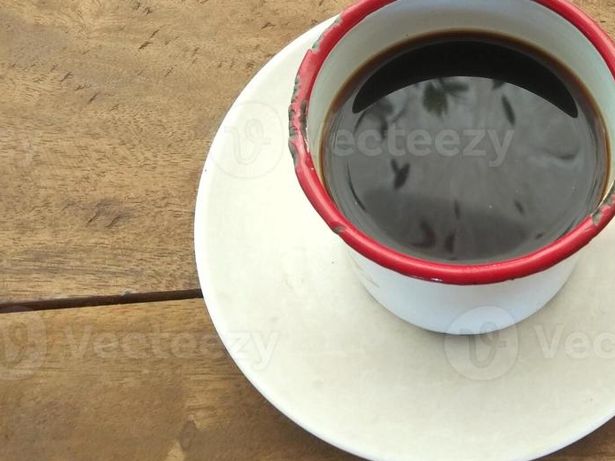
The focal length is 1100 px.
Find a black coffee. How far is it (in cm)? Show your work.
Location: (464, 149)
Edges: (323, 144), (606, 153)
Size in pixels = sqrt((606 - 323)^2 + (153 - 144)^2) = 283 px
Real size: about 7.4 cm
Distance from the camera = focal length * real size / size in pixels = 1100 * 7.4 / 283 = 28.8 cm
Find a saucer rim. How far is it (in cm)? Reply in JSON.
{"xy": [357, 450], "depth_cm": 27.4}
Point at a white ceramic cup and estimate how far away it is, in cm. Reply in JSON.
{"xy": [525, 20], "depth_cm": 27.9}
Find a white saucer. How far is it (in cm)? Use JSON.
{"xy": [403, 362], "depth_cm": 28.5}
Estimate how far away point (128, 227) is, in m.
0.32
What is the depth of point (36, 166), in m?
0.33
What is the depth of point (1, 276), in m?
0.32
